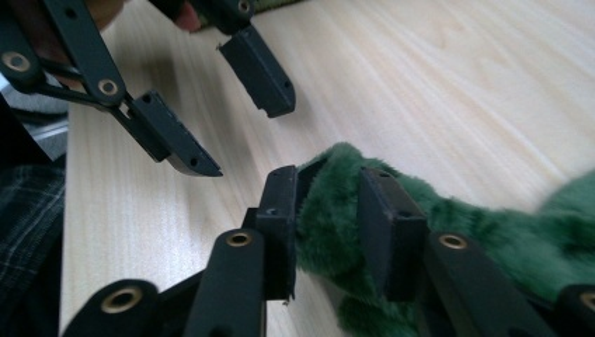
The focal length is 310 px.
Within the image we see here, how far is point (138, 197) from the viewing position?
0.515 ft

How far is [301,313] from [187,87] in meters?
0.152

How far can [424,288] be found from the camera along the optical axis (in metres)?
0.069

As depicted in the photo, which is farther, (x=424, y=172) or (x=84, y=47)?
(x=424, y=172)

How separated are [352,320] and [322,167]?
0.173 feet

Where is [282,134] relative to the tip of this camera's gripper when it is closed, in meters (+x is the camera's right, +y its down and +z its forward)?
(-0.017, -0.025, 0.056)

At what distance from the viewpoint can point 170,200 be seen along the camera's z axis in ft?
0.506

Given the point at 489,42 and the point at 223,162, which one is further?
the point at 489,42

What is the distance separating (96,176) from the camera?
16.7 centimetres

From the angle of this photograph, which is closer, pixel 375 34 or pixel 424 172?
pixel 424 172

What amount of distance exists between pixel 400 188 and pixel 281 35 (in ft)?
0.555

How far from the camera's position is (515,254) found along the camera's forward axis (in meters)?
0.092

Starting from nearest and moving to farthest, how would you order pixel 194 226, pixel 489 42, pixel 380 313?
pixel 380 313, pixel 194 226, pixel 489 42

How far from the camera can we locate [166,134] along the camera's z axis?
112mm

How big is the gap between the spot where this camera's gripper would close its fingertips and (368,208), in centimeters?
2.8

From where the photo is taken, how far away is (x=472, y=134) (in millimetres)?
156

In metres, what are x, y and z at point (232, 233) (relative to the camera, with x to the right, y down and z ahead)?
(-0.014, 0.015, 0.068)

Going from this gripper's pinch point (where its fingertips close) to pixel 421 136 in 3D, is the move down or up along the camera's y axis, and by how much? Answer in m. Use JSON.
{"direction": "up", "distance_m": 0.023}

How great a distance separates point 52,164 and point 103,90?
199 millimetres

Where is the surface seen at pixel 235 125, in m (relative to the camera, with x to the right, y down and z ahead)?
(-0.035, -0.024, 0.175)

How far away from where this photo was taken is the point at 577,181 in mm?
134

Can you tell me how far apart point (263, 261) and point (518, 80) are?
0.184 metres

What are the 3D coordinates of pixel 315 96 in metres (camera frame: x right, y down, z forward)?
(0.011, -0.043, 0.181)

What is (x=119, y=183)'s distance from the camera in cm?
16.3

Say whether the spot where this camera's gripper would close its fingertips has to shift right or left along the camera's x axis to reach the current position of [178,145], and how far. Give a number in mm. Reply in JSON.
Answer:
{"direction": "left", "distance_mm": 53}

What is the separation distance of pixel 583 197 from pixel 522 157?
2.8 centimetres

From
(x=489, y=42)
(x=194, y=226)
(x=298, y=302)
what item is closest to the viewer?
(x=298, y=302)
